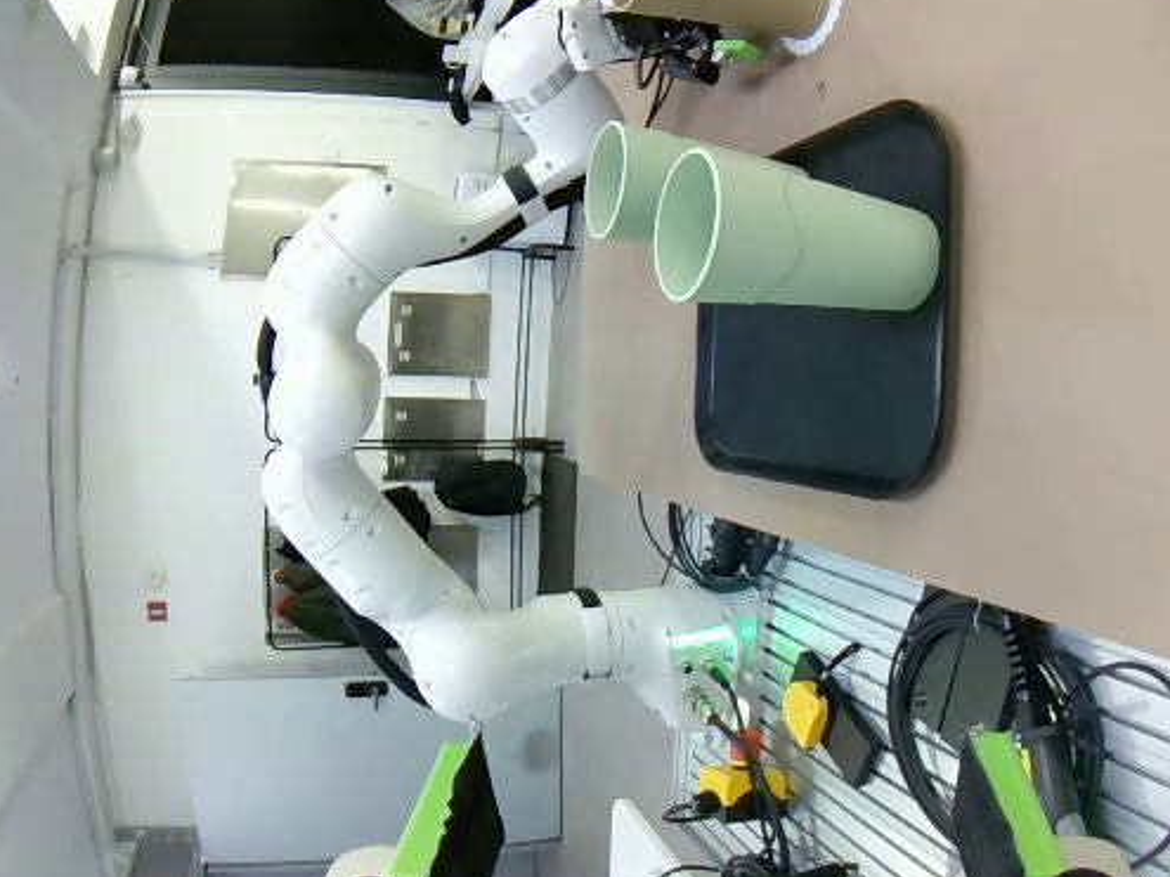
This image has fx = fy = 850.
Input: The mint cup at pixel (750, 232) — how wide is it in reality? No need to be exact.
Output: Somewhere near 7 centimeters.
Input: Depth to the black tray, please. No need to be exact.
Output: That's 63 centimeters.
